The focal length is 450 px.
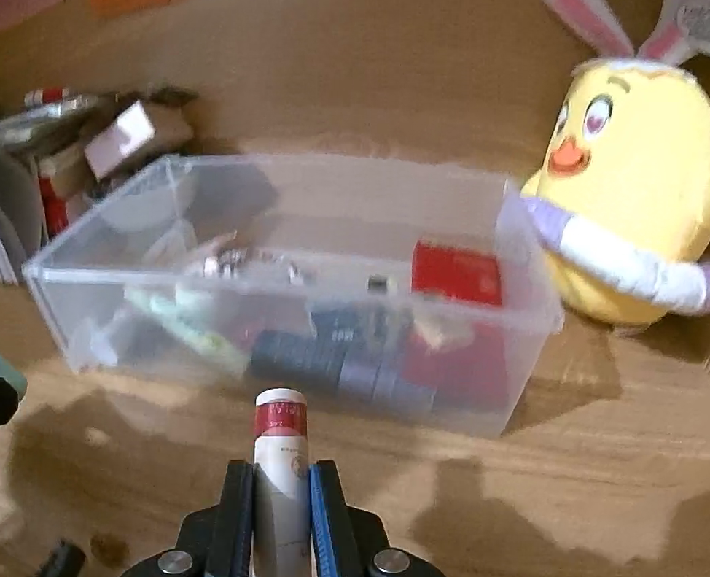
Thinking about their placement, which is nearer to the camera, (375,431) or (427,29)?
(375,431)

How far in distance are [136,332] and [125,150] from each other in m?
0.199

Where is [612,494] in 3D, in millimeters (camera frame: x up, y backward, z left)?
(-90, -176, -130)

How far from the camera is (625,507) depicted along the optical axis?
16.9 cm

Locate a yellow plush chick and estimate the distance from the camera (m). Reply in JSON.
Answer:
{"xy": [634, 187], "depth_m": 0.210}

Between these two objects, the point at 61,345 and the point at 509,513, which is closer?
the point at 509,513

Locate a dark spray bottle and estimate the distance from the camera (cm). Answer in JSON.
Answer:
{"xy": [62, 563], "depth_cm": 11.7}

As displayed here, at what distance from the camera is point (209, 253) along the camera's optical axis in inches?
12.37

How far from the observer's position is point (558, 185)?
10.07 inches

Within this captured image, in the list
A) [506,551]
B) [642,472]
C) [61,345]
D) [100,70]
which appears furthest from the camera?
[100,70]

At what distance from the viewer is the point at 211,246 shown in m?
0.324

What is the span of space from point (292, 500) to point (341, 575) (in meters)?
0.037

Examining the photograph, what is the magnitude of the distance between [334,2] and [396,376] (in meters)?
0.298

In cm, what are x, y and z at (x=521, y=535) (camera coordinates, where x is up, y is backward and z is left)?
(-10.0, -16.2, -7.6)

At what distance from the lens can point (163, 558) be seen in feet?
0.219

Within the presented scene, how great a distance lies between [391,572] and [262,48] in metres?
0.385

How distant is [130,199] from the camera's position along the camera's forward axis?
10.95 inches

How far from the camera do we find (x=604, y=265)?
0.208 m

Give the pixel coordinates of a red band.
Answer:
[280, 419]

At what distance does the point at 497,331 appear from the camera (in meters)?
0.168
